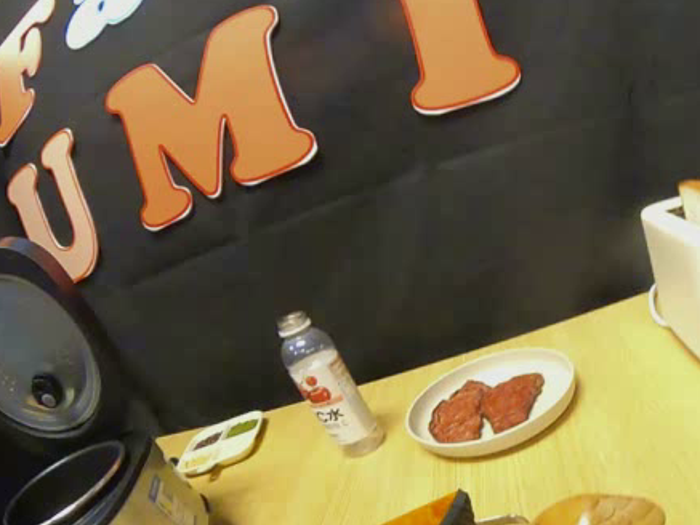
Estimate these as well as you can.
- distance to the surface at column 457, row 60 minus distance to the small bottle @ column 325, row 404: 0.113 m
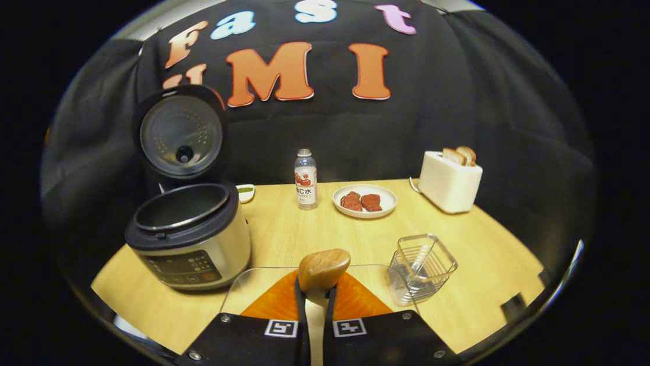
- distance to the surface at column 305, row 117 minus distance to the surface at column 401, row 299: 0.486 m
